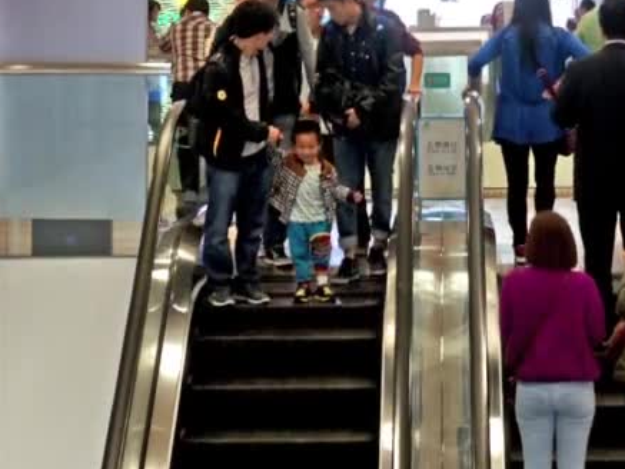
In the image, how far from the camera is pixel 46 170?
8.66 meters

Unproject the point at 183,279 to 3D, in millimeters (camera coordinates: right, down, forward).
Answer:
(-616, 216, 7317)

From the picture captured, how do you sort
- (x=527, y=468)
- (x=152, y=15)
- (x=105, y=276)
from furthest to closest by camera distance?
(x=152, y=15) > (x=105, y=276) > (x=527, y=468)

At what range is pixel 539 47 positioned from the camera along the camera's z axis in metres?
7.79

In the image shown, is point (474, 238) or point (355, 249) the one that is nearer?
point (474, 238)

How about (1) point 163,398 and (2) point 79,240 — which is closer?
(1) point 163,398

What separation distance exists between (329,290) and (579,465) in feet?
6.93

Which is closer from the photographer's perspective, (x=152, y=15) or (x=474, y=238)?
(x=474, y=238)

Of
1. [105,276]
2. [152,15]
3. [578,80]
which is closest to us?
[578,80]

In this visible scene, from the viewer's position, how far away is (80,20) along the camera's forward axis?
8779 mm

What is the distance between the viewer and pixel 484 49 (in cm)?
792

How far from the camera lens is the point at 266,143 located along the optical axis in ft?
23.9

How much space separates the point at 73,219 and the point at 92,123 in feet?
1.81

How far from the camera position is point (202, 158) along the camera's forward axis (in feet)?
25.1

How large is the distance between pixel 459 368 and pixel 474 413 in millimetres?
1346

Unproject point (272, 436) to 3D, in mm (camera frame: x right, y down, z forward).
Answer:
(-176, 892, 6730)

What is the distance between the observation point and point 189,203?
26.4 ft

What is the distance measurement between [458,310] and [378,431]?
3.38 feet

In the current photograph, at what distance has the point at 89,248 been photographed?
8.63 m

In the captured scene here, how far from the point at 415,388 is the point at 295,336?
24.9 inches

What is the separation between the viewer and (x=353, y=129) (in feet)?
25.6

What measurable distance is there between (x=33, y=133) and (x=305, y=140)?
2031 millimetres

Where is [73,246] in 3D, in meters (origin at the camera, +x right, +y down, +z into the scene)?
(-1.35, 0.07, 8.64)
